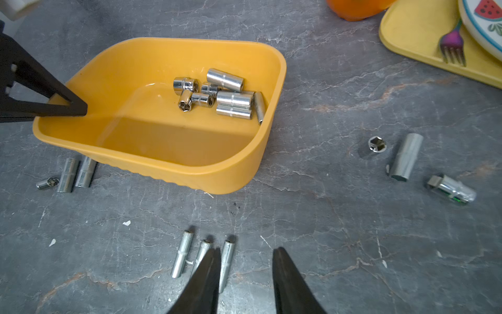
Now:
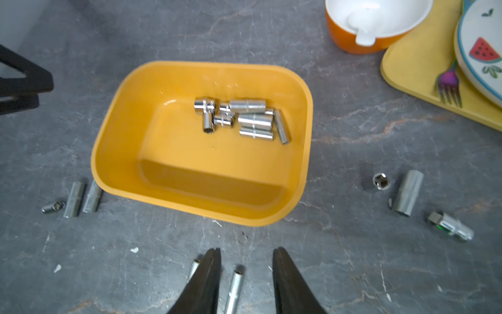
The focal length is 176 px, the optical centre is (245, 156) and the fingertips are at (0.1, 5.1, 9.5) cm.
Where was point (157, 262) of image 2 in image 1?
[149, 234]
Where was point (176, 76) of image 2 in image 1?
[158, 53]
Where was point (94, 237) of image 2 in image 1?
[87, 212]
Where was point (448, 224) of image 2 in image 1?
[447, 186]
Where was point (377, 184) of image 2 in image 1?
[373, 149]
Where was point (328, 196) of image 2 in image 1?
[322, 164]
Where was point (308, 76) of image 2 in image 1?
[303, 45]
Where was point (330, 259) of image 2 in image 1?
[324, 227]
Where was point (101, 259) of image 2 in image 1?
[94, 232]
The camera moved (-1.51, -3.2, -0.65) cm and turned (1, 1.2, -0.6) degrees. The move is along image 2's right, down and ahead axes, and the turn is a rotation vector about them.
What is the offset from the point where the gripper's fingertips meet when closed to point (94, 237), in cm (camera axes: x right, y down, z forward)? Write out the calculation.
In image 1: (87, 212)
Lens distortion: small
With the camera's turn undone = (87, 212) rotated by (-1, -1.2, 0.6) degrees = (79, 215)
Disparity in y = 215 - 237 = -22 px
Pixels from centre = 215 - 156 = 59 px
Depth = (focal length * move down - pixels from centre * move ahead) / disparity = (176 * (-3.2) - 59 * (-0.65)) / (-22) = (-563.2 - (-38.35)) / (-22) = -524.85 / (-22) = 23.9 cm
Right of the camera: about -20.6 cm
Down from the camera: about 10.3 cm
From the fingertips = (right, down, depth) - fingertips = (-20.6, 10.3, 23.9) - (0.1, 5.1, 9.5) = (-20.7, 5.2, 14.4) cm
Between the fingers? no
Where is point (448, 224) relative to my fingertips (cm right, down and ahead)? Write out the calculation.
In image 1: (447, 186)
Lens distortion: small, but non-square pixels can throw off triangulation
Depth: about 17.4 cm
Right of the camera: about 20.1 cm
Down from the camera: about 6.3 cm
From the fingertips = (right, down, depth) - fingertips = (20.1, 6.3, 17.4) - (0.1, 5.1, 9.5) = (20.0, 1.2, 7.9) cm
Between the fingers? no
